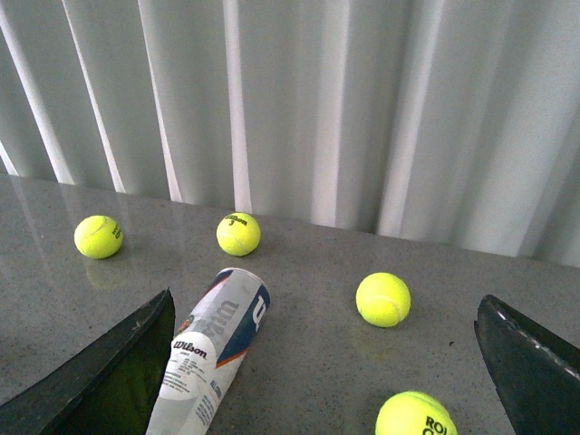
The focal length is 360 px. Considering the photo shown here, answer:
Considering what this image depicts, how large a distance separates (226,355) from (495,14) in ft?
1.735

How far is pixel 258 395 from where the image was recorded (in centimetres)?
37.9

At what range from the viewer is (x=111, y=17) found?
0.580m

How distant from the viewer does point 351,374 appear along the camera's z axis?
403 mm

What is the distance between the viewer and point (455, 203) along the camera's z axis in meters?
0.618

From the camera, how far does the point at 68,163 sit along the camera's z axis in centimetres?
76.3

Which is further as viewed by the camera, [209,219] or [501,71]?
[209,219]

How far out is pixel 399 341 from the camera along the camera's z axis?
1.454 feet

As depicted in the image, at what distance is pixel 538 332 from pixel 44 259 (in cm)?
66.2

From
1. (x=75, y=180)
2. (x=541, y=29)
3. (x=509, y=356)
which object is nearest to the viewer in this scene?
(x=509, y=356)

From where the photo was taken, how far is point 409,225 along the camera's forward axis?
634 mm

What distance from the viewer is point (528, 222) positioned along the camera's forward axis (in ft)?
1.901

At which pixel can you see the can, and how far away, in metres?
(213,358), 0.337 metres

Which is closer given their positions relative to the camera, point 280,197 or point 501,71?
point 501,71

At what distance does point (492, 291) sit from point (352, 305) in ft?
0.708

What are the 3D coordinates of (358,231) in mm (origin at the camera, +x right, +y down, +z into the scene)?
(125, 18, 664)

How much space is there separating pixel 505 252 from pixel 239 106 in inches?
20.17

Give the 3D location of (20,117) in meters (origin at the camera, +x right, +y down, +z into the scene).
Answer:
(-0.569, -0.220, 0.753)
